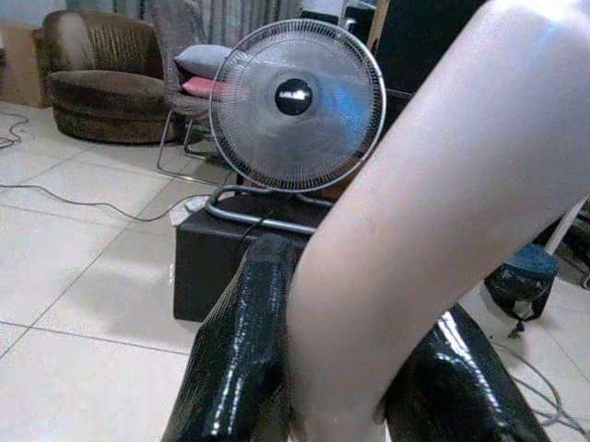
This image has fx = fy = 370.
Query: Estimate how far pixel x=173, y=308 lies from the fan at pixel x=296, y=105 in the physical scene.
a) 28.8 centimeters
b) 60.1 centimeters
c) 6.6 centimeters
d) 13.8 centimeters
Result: b)
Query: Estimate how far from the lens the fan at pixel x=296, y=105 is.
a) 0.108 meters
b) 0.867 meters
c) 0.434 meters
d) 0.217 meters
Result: b)
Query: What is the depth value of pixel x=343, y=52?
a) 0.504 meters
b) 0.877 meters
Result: b)
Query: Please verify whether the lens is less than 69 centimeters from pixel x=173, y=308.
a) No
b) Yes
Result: a)
